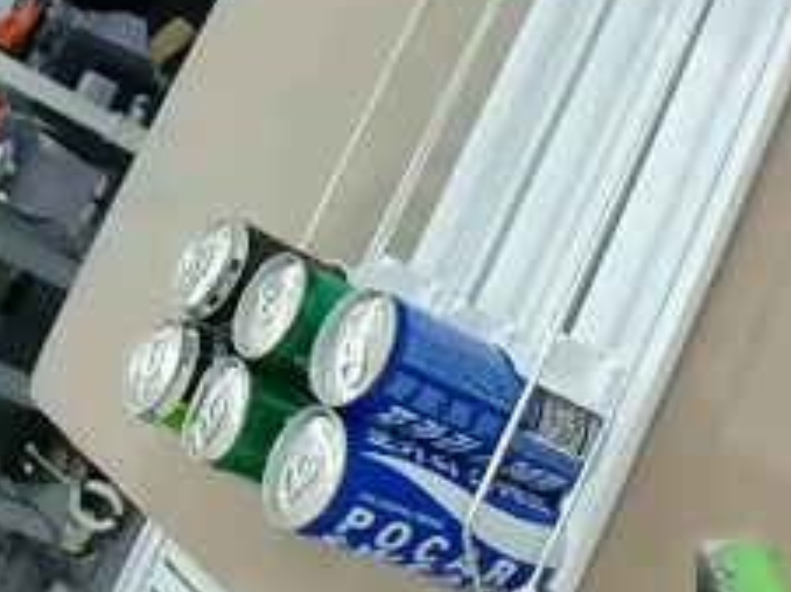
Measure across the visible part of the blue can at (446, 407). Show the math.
Real size ≈ 5.0 cm
Edges: (428, 446), (480, 338)
Size in the image = √((480 − 428)² + (446 − 338)²) = 120 px
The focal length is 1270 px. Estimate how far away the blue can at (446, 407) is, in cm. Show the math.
Depth = focal length × real size ÷ size in the image = 1270 × 5.0 ÷ 120 = 52.9 cm
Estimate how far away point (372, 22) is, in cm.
92.5
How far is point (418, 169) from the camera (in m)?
0.787
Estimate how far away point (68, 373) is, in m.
1.088
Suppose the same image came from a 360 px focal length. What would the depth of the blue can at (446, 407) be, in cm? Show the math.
Depth = focal length × real size ÷ size in the image = 360 × 5.0 ÷ 120 = 15.0 cm
